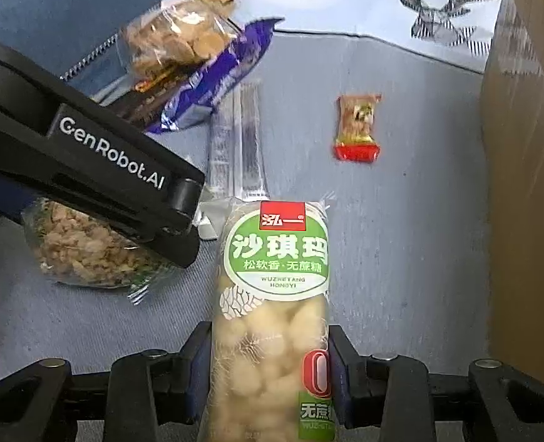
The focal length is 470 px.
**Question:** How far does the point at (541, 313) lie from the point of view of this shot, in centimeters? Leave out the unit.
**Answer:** 13.6

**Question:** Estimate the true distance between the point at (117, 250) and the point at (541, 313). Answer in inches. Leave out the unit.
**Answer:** 6.7

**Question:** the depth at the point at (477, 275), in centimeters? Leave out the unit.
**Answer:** 21.9

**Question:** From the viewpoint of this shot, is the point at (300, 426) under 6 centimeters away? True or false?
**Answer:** false

